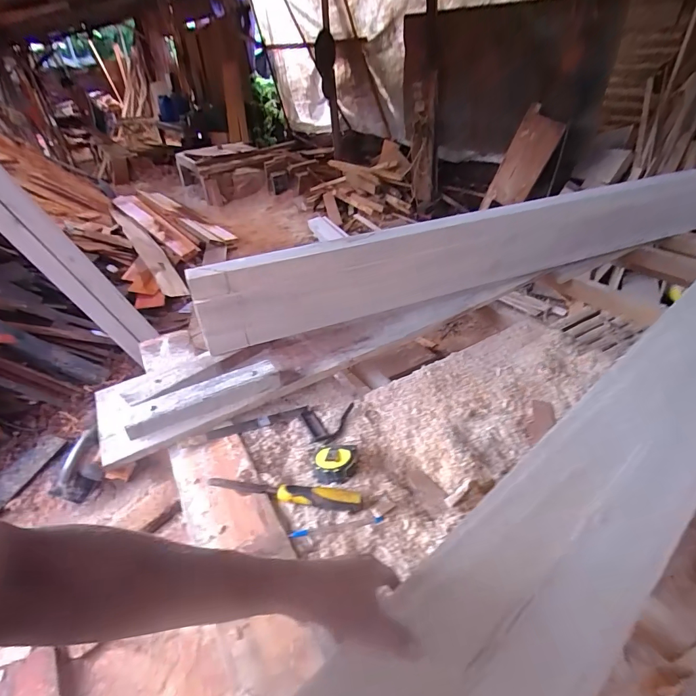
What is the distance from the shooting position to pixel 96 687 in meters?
1.14

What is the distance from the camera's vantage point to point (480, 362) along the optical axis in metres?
0.91

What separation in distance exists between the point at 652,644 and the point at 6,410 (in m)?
2.55

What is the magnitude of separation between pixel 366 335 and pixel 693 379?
59.6 cm

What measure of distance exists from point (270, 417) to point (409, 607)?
1.545 feet

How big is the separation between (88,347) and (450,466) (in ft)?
7.94

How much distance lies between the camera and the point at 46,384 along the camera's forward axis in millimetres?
2107

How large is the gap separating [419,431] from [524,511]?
29.2 centimetres

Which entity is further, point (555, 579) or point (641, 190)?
point (641, 190)

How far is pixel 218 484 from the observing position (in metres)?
0.65

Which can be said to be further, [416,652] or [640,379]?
[640,379]

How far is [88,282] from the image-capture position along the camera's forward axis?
6.203ft

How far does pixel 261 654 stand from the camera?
457 millimetres

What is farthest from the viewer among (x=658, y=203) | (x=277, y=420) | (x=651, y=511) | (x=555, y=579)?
(x=658, y=203)

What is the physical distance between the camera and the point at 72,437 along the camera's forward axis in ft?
6.31

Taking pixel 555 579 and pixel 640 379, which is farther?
pixel 640 379

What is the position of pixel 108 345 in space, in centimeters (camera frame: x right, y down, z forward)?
(-145.4, -1.8, 246.3)

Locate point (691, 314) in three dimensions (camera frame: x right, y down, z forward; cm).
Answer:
(62.6, -6.1, 74.2)

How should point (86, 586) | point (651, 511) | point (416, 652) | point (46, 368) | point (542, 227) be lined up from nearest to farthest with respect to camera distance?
point (86, 586)
point (416, 652)
point (651, 511)
point (542, 227)
point (46, 368)

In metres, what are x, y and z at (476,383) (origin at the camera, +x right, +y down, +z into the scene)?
(0.269, 0.074, 0.853)

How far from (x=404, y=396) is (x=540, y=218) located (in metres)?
0.59

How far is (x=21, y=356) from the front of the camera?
2.06 meters

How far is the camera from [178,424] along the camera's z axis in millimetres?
754
